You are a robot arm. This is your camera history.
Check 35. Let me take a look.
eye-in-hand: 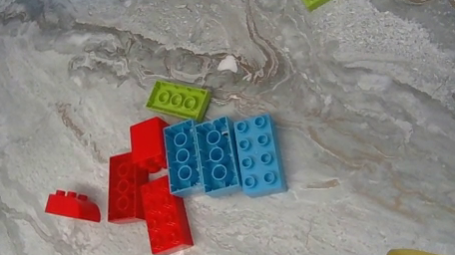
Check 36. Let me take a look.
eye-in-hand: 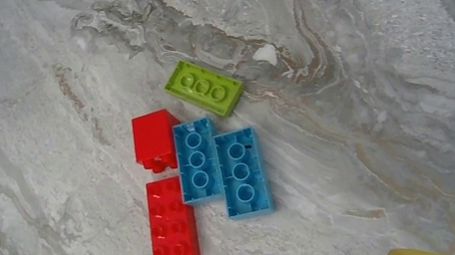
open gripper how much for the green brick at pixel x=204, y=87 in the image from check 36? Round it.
3 cm or so.
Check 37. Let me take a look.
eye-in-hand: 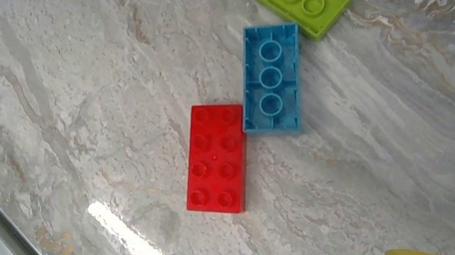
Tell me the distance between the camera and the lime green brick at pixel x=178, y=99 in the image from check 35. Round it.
Estimated at 39 cm.
